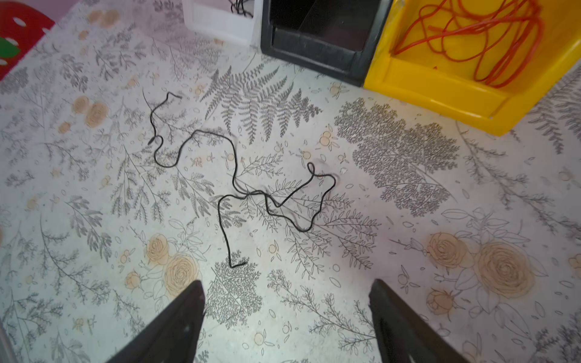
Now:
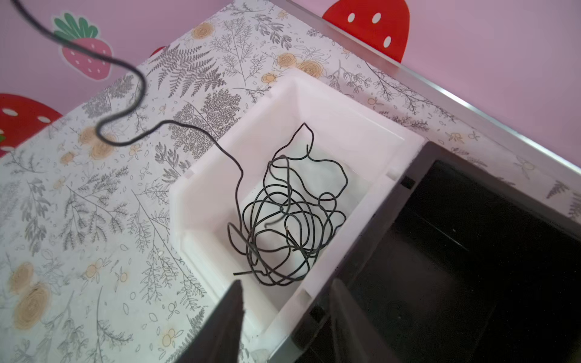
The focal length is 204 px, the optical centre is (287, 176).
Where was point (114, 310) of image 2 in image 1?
[156, 93]
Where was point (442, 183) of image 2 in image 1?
out of view
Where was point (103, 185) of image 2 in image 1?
[120, 39]
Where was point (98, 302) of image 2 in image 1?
[143, 94]
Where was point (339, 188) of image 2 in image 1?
out of view
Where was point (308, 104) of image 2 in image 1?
out of view
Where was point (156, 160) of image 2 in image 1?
[156, 11]
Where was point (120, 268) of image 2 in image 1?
[152, 74]
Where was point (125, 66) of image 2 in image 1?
out of view
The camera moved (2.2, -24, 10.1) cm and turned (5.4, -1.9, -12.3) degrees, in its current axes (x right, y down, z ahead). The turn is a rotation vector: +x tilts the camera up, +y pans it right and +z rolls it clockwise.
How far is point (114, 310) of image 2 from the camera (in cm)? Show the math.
Same point in image 1: (156, 93)
Lens distortion: small, but non-square pixels can throw off triangulation
Estimated depth ≈ 20.0 cm
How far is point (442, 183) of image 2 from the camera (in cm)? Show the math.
Same point in image 1: out of view, so can't triangulate
Estimated depth ≈ 14.1 cm
